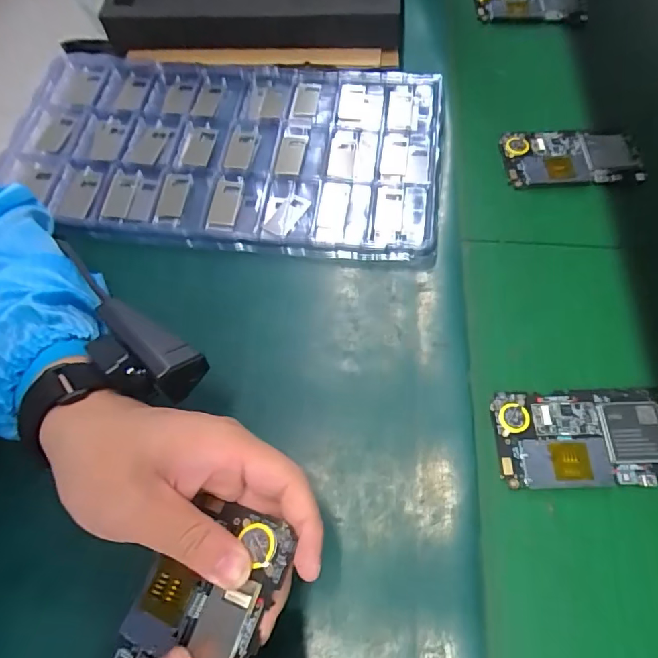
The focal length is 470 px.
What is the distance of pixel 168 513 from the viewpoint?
220 mm

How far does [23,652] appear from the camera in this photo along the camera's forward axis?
0.29 m

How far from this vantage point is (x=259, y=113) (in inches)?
18.14

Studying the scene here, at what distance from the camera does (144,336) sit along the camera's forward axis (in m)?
0.28

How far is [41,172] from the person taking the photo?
1.438ft

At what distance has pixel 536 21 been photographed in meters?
0.52

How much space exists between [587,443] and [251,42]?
0.48 m

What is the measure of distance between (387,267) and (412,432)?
13.7 centimetres

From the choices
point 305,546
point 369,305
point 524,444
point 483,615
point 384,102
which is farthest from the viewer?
point 384,102

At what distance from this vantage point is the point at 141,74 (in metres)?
0.49

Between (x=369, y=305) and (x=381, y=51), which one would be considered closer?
(x=369, y=305)

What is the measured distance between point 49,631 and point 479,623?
0.861ft

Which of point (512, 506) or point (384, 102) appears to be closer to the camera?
point (512, 506)

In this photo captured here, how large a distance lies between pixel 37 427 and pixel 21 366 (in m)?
0.04

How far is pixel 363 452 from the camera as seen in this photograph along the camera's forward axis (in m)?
0.32

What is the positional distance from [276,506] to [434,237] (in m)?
0.23

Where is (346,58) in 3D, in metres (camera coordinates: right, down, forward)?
(0.018, -0.273, 0.476)

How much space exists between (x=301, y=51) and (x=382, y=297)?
0.954ft

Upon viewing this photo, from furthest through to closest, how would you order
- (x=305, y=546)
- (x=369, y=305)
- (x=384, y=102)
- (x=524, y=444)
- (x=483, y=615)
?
(x=384, y=102) → (x=369, y=305) → (x=524, y=444) → (x=483, y=615) → (x=305, y=546)

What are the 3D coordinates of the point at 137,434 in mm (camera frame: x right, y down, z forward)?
(-91, 51, 230)

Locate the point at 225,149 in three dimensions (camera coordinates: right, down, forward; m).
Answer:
(-0.096, -0.169, 0.448)

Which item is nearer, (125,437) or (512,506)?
(125,437)

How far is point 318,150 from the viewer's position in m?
0.44
